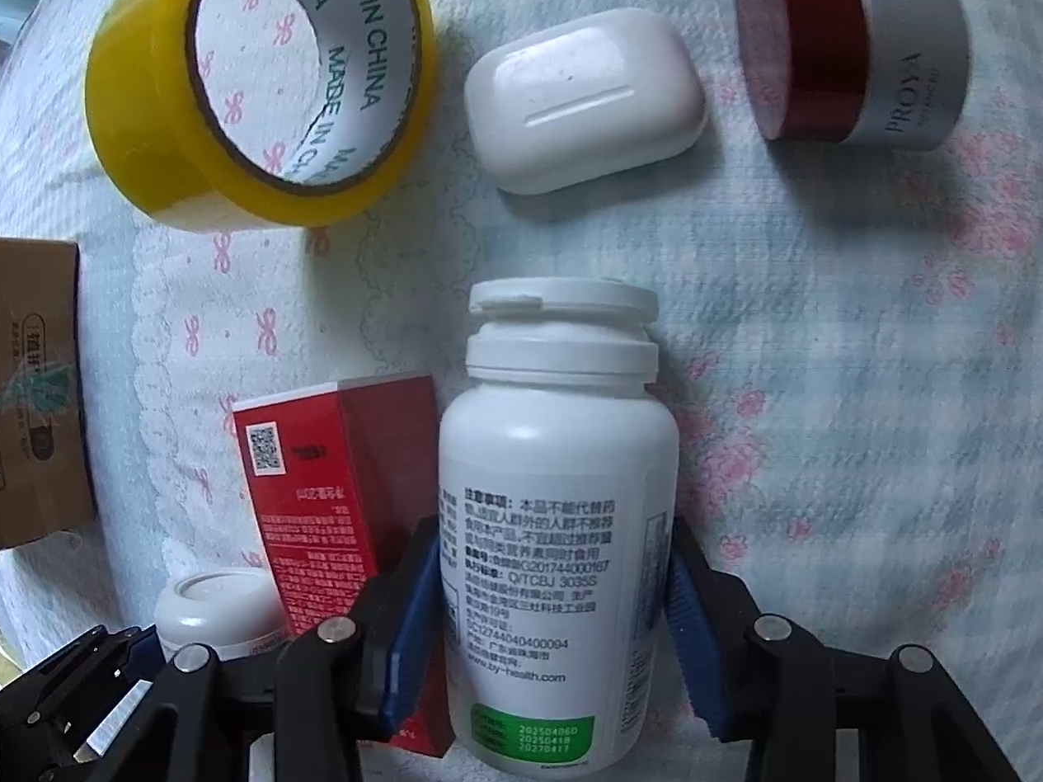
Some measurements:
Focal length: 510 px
Can you tell me if the yellow tape roll is right or left of the red box at (340,463) in this shot? Answer: left
Compared with 1.8 cm, is the white pill bottle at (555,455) narrower? Answer: No.
To bring the white pill bottle to the red box at (340,463), is the motion to the right or to the left in the image? Answer: left
The yellow tape roll won't move. To reach it, does the red box at (340,463) go up or down in the image? Answer: up
hey, quick one: if someone slid the yellow tape roll over to the red box at (340,463), would it be getting closer to the camera or farther from it? Answer: farther
With respect to the white pill bottle, does the yellow tape roll appear down or up in the frame? Answer: up
